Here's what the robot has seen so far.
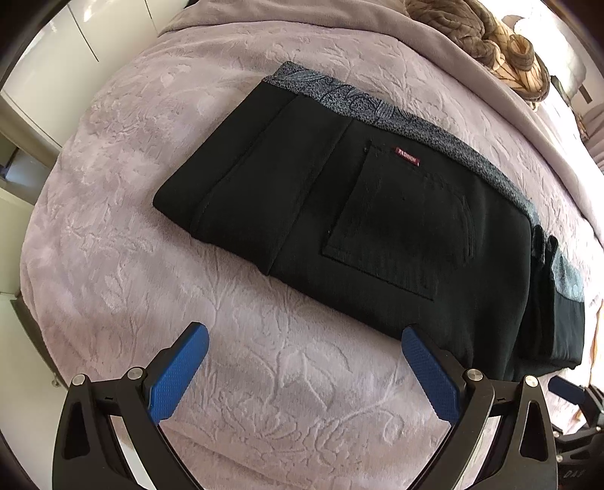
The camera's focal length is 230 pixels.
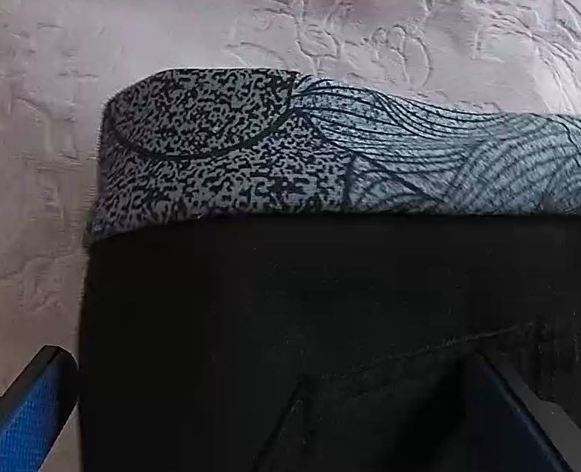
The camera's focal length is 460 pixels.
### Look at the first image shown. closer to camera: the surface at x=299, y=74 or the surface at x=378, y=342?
the surface at x=378, y=342

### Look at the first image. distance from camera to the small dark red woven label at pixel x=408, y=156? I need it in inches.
6.1 inches

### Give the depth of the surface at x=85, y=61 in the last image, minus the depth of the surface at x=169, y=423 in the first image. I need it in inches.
1.9 inches

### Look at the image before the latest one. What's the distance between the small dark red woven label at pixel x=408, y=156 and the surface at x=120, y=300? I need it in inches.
9.4 inches

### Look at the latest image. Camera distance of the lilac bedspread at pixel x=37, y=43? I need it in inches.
6.3 inches

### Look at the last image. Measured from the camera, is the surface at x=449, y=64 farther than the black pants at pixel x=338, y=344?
yep

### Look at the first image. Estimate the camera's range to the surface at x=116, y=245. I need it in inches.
5.1 inches

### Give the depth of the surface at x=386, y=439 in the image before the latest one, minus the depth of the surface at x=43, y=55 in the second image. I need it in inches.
-1.3 inches

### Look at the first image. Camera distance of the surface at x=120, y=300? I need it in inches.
4.9 inches

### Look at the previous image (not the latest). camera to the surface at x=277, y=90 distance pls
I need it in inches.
6.2 inches

